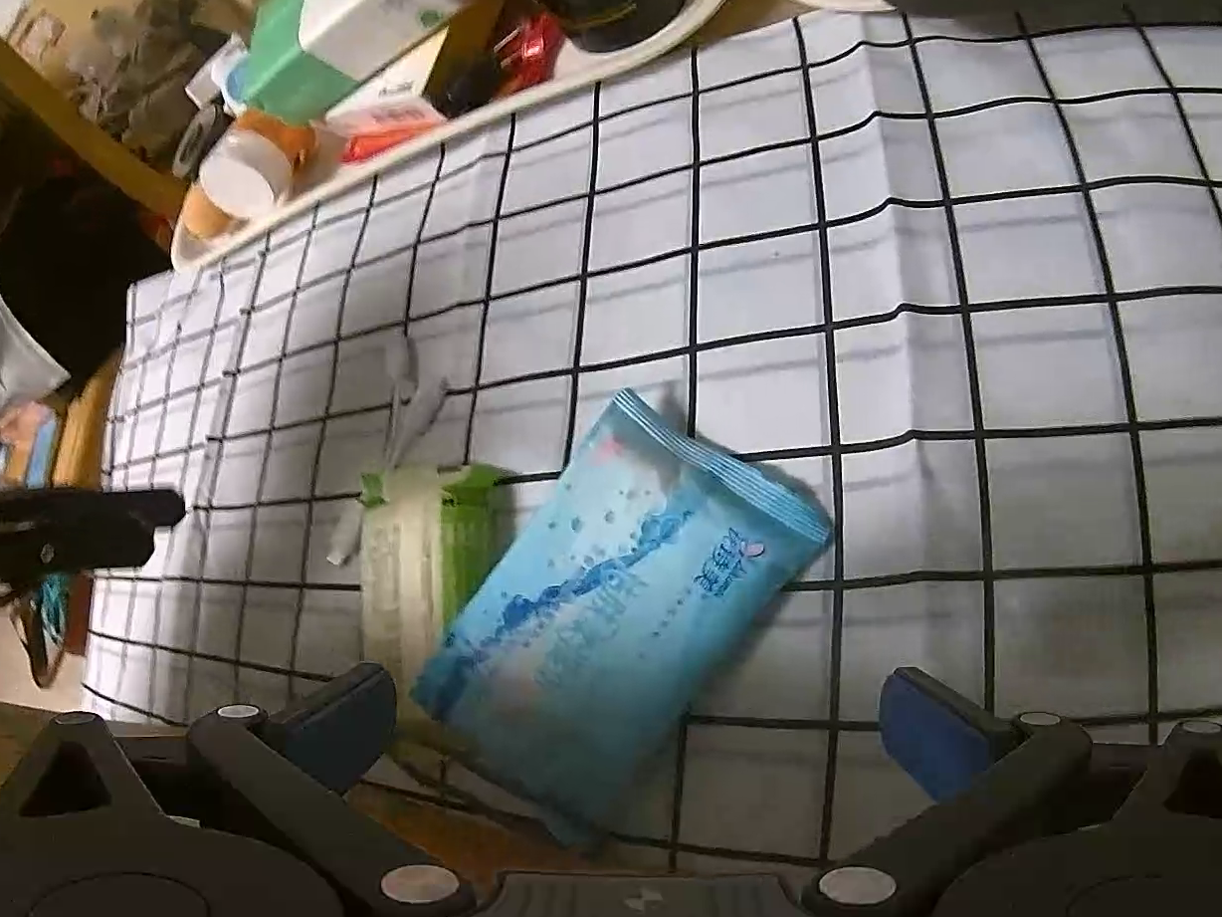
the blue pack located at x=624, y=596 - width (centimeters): 7.3
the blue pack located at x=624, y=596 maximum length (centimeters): 12.6
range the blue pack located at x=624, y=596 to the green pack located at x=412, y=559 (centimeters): 8.5
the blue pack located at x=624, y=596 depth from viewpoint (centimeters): 21.4
